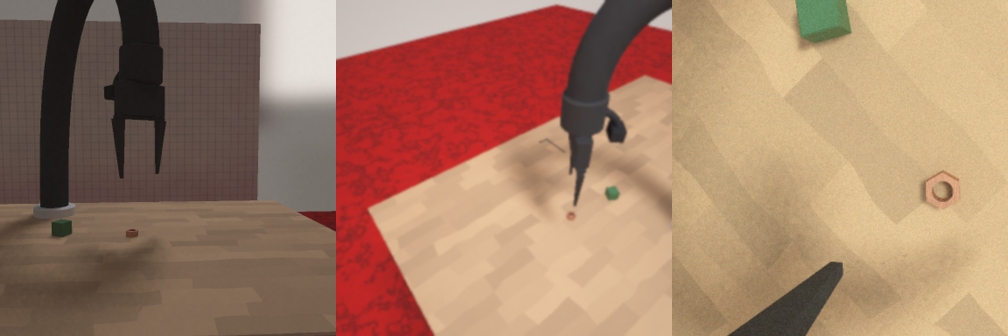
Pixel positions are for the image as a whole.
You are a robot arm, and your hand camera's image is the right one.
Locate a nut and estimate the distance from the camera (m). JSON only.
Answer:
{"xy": [937, 200], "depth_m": 0.226}

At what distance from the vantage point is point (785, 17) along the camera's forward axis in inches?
9.81

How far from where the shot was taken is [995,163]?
0.222 metres

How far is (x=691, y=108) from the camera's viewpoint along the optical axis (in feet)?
0.923

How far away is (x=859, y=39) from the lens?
23.6 centimetres

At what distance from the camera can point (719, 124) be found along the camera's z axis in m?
0.275

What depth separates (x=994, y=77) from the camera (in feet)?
0.704

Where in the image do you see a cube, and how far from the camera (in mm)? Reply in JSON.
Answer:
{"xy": [823, 14], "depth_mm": 216}
